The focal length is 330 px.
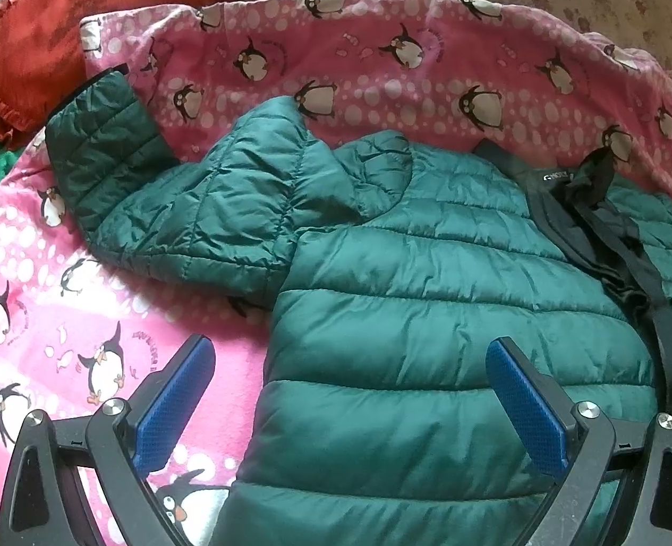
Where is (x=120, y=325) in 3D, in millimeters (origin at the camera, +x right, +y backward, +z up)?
(-151, -192, -39)

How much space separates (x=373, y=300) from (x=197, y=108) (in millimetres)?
350

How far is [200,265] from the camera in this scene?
170 mm

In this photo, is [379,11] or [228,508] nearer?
[228,508]

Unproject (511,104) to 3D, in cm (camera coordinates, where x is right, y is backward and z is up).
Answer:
(19.8, -29.6, 18.9)

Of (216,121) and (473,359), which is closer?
(473,359)

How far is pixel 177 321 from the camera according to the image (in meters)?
0.190

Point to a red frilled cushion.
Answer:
[62, 47]

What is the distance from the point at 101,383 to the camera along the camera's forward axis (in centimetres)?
15.9

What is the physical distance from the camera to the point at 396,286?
0.162m

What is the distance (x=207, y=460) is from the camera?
0.429 ft

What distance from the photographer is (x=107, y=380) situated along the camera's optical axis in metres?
0.161

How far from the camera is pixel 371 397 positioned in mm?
127

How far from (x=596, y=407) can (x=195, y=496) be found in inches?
6.41

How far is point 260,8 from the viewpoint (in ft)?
0.914

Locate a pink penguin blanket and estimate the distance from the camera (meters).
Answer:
(407,47), 0.302 meters

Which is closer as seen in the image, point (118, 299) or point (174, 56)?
point (118, 299)

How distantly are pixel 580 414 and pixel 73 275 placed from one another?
14.15 inches

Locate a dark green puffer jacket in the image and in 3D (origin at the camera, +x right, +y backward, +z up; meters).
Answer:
[434,307], at (0.048, -0.153, -0.017)

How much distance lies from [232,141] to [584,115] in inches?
15.29
